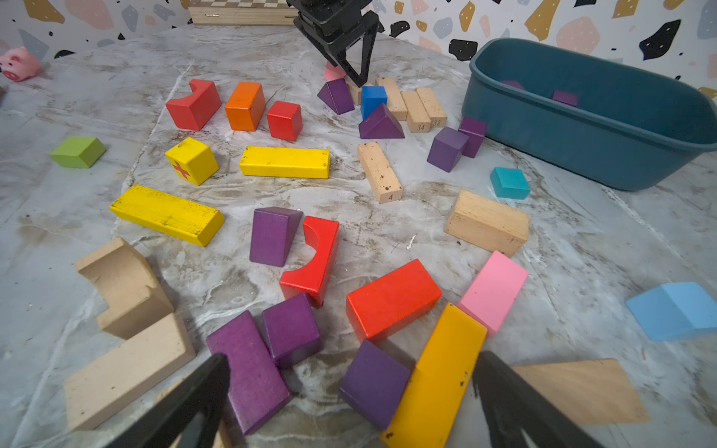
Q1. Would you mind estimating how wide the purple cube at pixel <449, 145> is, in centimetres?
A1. 3.2 cm

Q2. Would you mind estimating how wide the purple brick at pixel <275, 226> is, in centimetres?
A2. 3.3 cm

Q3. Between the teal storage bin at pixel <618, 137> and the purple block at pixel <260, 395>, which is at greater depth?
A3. the teal storage bin

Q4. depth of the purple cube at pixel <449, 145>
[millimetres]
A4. 266 mm

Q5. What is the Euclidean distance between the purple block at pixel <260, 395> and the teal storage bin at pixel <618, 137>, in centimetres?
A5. 36.7 cm

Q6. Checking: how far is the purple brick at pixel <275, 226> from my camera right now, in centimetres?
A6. 20.1 cm

